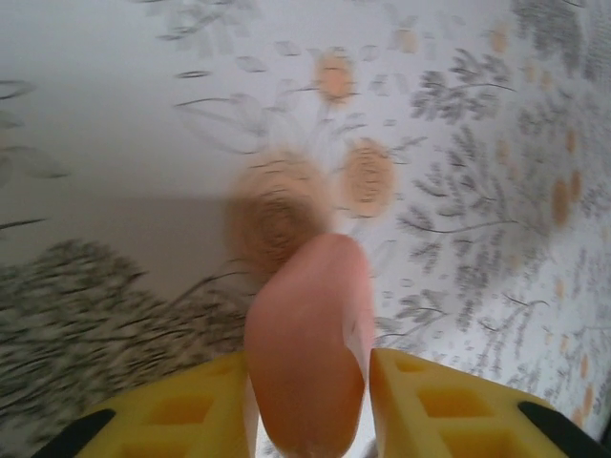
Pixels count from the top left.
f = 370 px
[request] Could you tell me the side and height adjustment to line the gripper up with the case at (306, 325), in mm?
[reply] 2 millimeters left, 19 millimeters up
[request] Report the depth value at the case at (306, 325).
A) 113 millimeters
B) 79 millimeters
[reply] B
